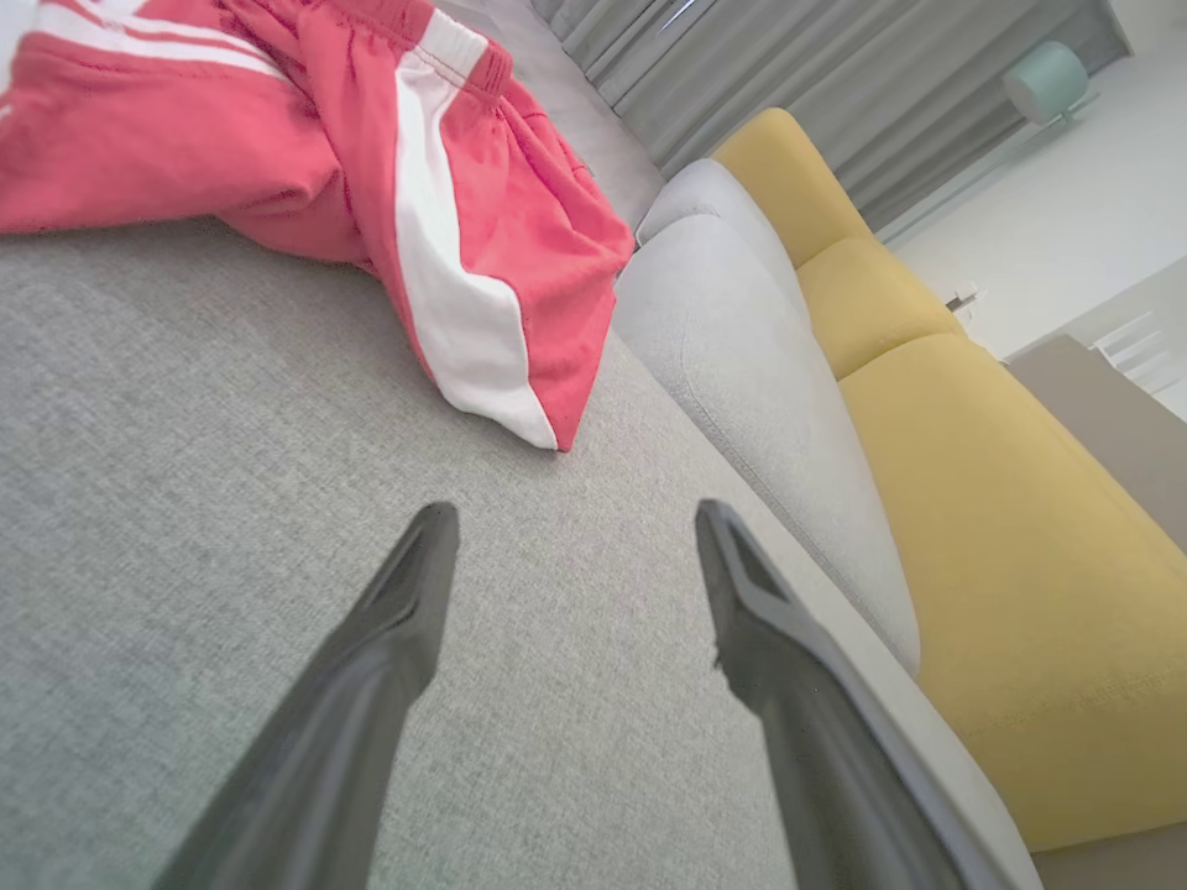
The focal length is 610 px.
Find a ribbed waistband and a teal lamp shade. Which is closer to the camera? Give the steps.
Ribbed waistband: pixel (470, 59), depth ≈ 20.3 cm
Teal lamp shade: pixel (1047, 78), depth ≈ 240.6 cm
Comparison: 20.3 < 240.6
Closer to the camera: ribbed waistband
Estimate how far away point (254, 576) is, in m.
0.146
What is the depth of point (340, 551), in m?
0.165
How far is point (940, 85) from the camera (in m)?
2.961
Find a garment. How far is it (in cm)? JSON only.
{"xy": [328, 121], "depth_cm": 17.5}
